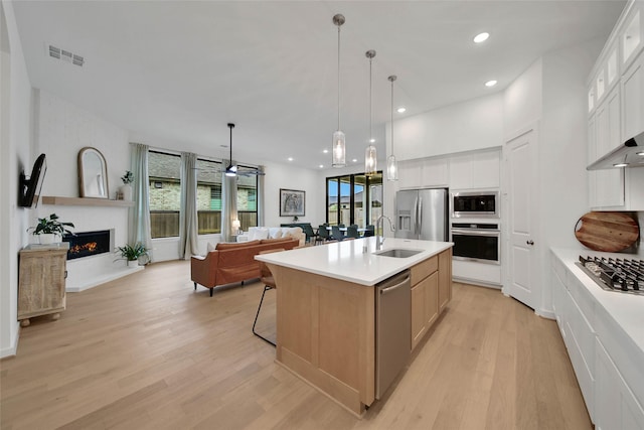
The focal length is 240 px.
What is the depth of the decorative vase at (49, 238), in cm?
301.3
